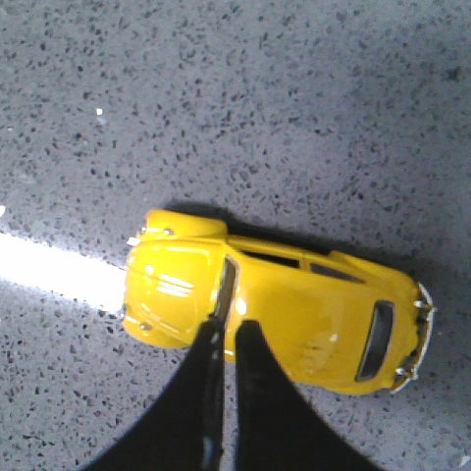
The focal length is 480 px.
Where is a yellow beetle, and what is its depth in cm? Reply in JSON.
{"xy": [344, 319], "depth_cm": 14.9}
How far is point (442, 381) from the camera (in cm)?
18.2
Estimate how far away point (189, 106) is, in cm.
18.3
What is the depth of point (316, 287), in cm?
14.9
